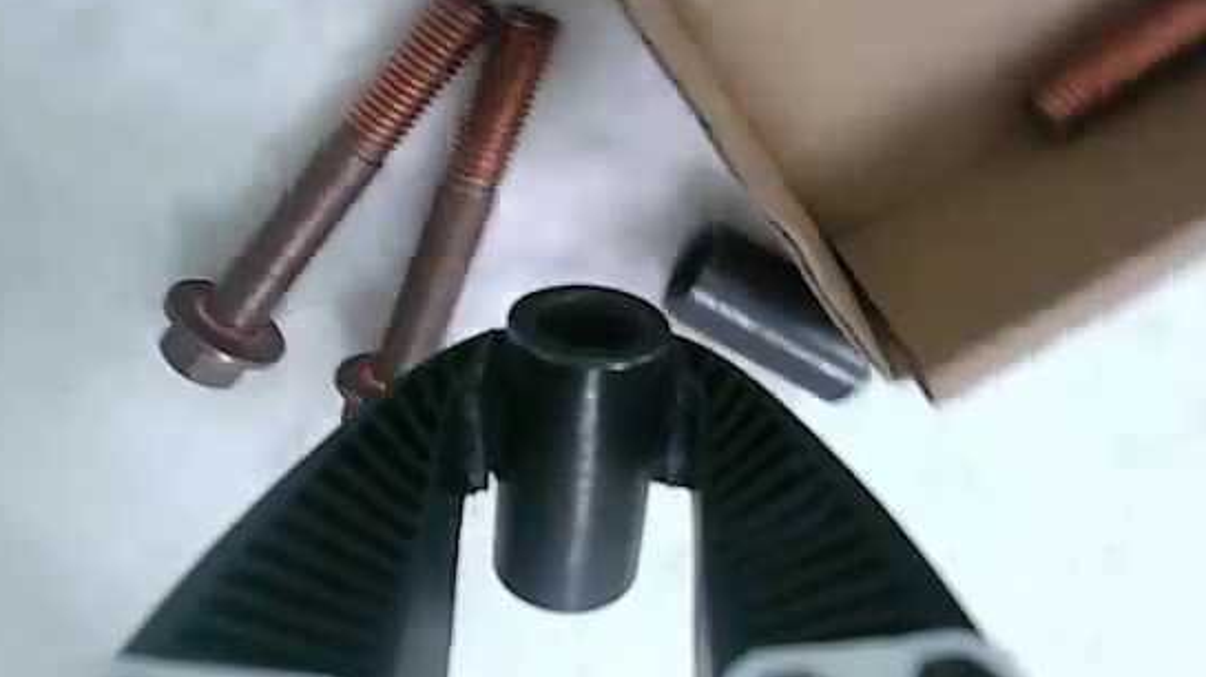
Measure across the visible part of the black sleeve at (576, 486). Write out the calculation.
Actual span ≈ 4.2 cm
Edge pixels: (560, 612), (603, 287)
Span in the image = √((603 - 560)² + (612 - 287)²) = 328 px
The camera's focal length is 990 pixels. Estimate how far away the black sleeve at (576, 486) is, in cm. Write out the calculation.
Distance = focal length × actual span / span in the image = 990 × 4.2 / 328 = 12.7 cm
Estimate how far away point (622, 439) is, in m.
0.12
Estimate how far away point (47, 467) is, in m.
0.18
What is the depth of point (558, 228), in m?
0.17
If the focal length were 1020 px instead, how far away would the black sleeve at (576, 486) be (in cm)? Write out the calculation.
Distance = focal length × actual span / span in the image = 1020 × 4.2 / 328 = 13.1 cm
